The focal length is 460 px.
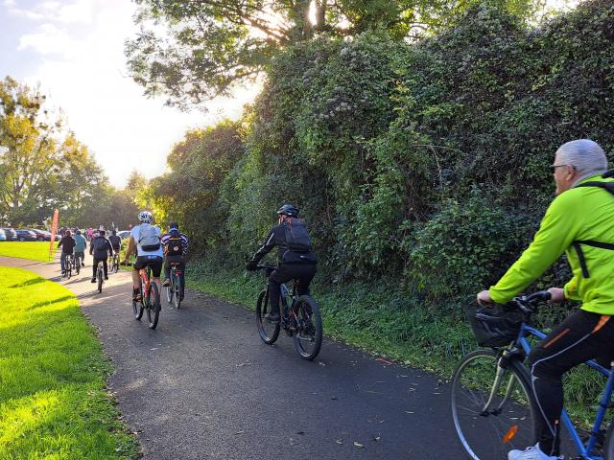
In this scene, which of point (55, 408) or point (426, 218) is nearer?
point (55, 408)

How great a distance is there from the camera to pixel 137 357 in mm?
6641

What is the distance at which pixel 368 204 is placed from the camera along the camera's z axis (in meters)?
8.40

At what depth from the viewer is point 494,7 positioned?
985 cm

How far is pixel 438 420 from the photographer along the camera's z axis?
13.9 feet

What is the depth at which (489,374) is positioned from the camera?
3428 mm

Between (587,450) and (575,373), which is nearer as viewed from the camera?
(587,450)

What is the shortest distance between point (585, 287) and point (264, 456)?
2.60 m

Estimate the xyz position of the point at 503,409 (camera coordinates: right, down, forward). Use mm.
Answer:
(1404, 1287, 3309)

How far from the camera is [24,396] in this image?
490cm

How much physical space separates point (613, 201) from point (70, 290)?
598 inches

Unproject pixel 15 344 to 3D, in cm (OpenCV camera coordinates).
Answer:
(-459, 181, 729)

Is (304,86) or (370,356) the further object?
(304,86)

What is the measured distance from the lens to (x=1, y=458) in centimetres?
356

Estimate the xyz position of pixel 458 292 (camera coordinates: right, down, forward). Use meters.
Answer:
(2.34, 0.97, 7.16)

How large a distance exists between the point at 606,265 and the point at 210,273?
15816 mm

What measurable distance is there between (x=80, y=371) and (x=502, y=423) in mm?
4974

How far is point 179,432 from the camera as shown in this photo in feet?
13.4

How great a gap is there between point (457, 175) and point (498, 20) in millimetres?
3781

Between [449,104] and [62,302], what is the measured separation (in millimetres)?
10295

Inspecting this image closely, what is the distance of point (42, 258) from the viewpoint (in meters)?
31.0

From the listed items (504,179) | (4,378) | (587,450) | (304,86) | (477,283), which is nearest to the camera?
(587,450)

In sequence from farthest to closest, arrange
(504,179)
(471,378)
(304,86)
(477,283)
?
(304,86) > (504,179) > (477,283) > (471,378)
